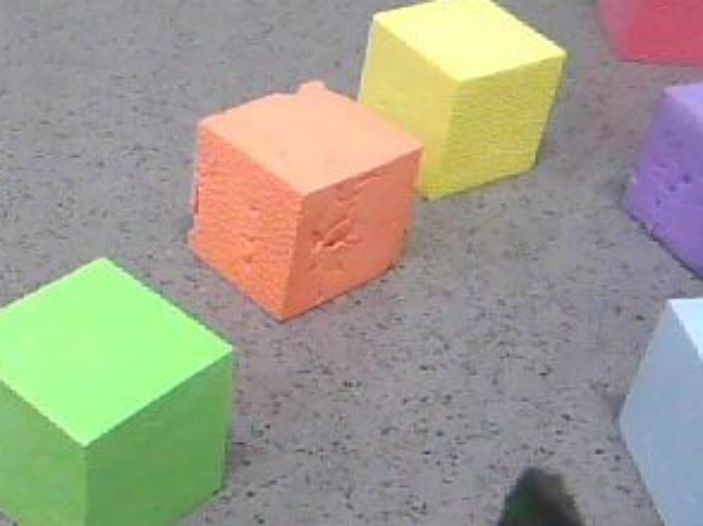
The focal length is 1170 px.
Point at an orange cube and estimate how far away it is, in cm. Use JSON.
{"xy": [304, 175], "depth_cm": 42.1}
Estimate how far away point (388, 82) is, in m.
0.521
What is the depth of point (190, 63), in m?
0.600
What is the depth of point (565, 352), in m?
0.449
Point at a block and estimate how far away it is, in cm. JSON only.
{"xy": [94, 388], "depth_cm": 33.1}
